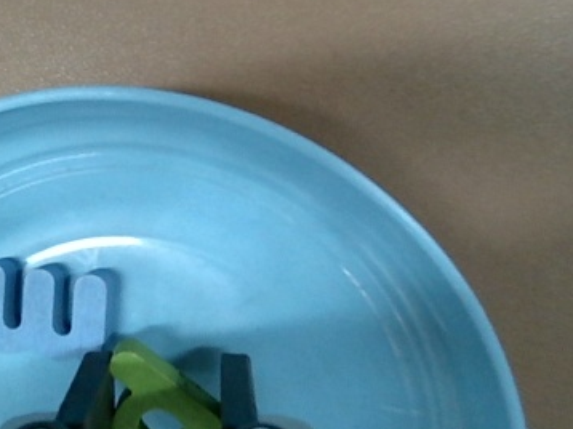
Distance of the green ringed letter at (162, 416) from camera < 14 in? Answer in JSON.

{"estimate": true}

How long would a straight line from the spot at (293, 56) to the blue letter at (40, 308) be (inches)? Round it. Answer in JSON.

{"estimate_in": 4}

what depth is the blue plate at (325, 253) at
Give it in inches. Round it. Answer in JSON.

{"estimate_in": 6}

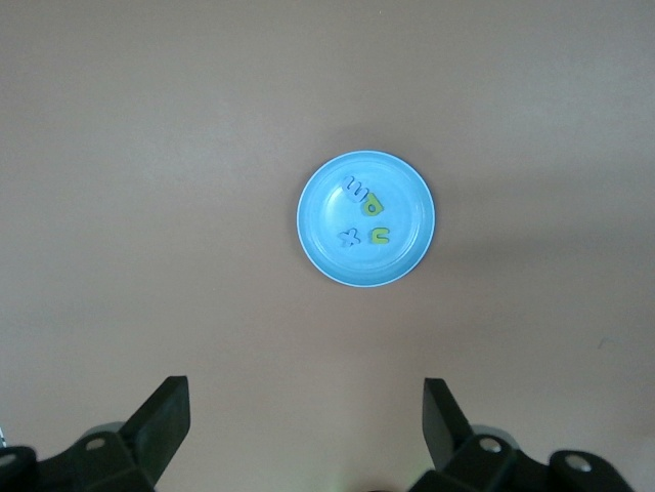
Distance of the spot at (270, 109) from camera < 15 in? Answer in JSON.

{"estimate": false}

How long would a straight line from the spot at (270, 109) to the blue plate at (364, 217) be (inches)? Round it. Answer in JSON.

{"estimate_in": 8}

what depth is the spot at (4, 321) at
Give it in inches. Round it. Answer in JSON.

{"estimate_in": 26}

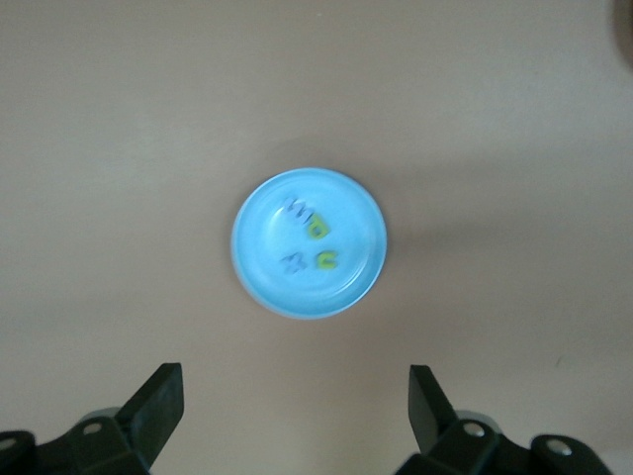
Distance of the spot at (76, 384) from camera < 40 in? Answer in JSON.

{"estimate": true}

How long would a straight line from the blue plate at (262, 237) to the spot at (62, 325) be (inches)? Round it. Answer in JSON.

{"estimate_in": 12}

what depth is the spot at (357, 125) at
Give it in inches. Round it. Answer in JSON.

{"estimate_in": 20}

